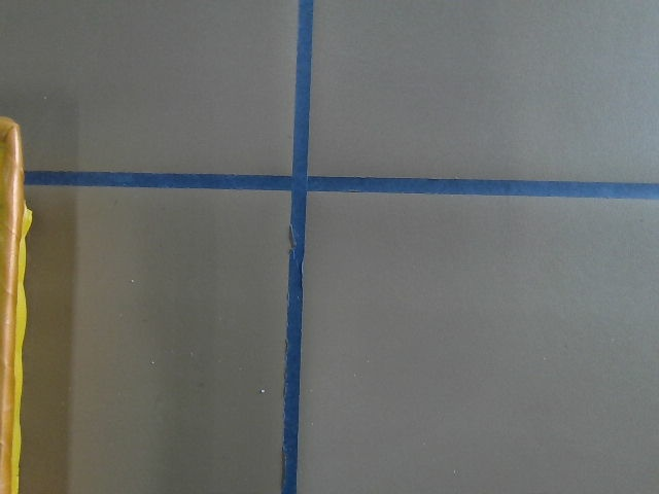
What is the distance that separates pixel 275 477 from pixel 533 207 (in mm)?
248

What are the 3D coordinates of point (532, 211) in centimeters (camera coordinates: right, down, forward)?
(13.3, -2.2, 31.3)

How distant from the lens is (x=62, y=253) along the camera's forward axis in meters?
0.32

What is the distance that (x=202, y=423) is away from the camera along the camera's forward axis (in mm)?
320

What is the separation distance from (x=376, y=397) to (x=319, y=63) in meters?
0.23

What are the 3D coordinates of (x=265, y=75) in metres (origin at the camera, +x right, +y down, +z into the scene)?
(-0.044, -0.115, 0.322)

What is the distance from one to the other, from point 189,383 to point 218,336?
0.04m

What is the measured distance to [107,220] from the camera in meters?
0.32

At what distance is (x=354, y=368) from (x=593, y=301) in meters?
0.16

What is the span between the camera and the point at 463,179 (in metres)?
0.32

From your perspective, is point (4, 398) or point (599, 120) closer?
point (4, 398)

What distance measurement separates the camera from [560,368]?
1.020 ft

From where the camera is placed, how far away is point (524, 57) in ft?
1.03

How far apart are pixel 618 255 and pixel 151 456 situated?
13.26 inches

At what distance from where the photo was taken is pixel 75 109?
327 mm

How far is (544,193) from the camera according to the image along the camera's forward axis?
0.31 metres

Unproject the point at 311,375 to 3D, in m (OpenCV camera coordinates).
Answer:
(-0.013, 0.087, 0.318)

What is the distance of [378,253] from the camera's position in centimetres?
31.7

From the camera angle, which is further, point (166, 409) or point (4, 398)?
point (166, 409)

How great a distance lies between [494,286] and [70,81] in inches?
12.59
